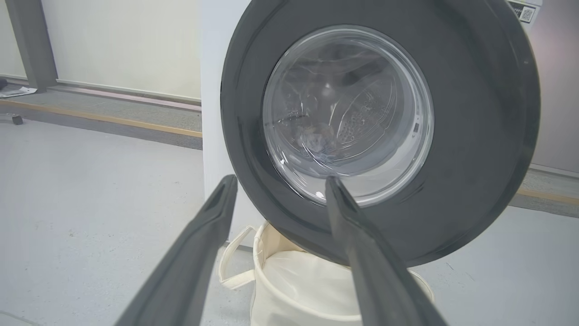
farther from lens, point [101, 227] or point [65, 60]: Point [65, 60].
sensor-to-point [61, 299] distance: 46.7 cm.
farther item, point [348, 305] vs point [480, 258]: Point [480, 258].
